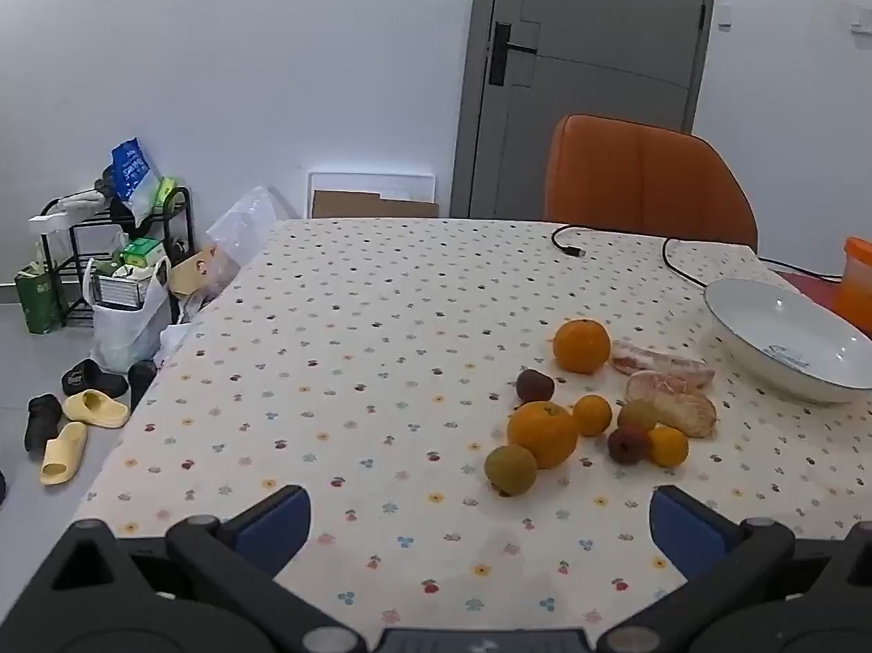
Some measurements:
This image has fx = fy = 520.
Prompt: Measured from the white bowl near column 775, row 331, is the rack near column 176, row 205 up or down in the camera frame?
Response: up

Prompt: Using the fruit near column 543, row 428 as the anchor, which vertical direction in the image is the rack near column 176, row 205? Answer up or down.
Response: up

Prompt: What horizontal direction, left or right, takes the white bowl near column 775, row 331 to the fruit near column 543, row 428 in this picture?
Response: left

